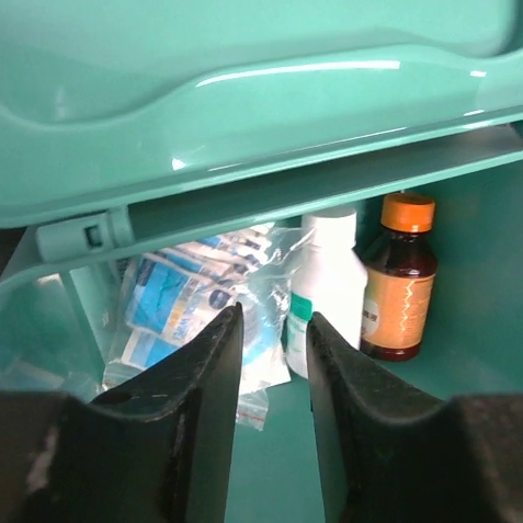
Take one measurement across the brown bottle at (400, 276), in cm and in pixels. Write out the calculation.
Actual span ≈ 3.8 cm
Edge pixels: (369, 275), (434, 278)
Span in the image = √((434 - 369)² + (278 - 275)²) = 65 px
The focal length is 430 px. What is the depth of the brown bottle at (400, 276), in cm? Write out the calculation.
Distance = focal length × actual span / span in the image = 430 × 3.8 / 65 = 25.1 cm
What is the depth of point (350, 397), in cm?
7.4
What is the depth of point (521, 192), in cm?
19.1
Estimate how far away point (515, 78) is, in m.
0.140
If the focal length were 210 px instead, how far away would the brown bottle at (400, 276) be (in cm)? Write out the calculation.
Distance = focal length × actual span / span in the image = 210 × 3.8 / 65 = 12.3 cm
